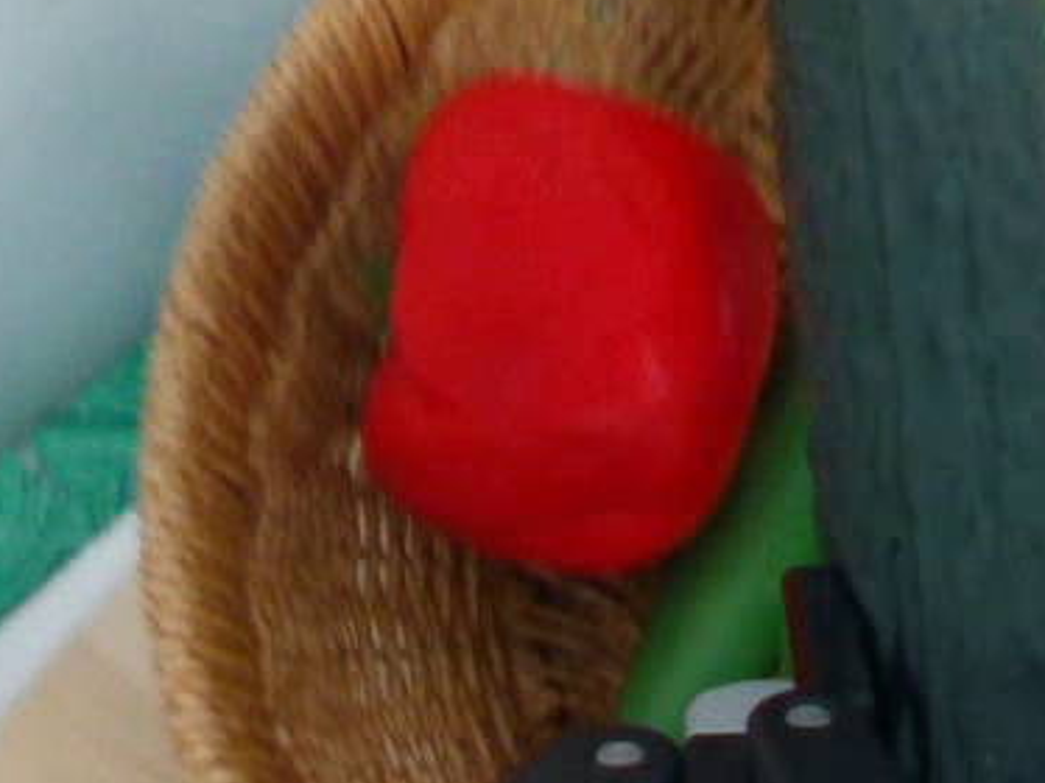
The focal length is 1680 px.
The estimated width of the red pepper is six centimetres.
